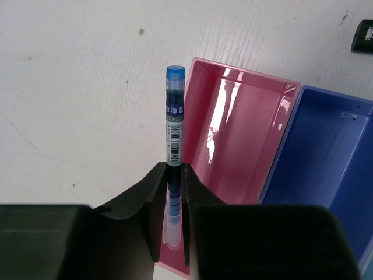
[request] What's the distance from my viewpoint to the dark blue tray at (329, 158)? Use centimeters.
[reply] About 20.5 cm.
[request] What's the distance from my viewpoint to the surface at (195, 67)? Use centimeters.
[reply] About 16.2 cm.
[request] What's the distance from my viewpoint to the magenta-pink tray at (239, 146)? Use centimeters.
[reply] About 22.8 cm.
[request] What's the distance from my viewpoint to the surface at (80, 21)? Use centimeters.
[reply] About 26.6 cm.
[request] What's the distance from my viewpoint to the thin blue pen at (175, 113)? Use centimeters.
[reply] About 11.6 cm.
